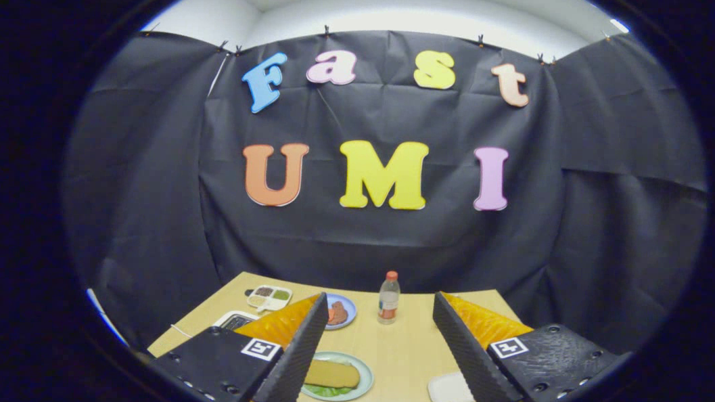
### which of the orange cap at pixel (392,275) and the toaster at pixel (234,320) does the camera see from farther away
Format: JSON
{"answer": "orange cap"}

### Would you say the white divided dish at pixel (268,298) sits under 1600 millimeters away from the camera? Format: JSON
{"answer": true}

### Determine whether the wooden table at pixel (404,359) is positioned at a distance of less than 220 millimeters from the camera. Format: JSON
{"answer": false}

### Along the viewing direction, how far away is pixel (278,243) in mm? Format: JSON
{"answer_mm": 956}

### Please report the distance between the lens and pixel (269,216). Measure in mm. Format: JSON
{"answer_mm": 946}

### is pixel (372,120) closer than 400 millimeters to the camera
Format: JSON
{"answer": false}

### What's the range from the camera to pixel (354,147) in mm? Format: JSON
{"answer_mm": 884}

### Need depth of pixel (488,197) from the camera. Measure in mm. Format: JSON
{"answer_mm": 817}

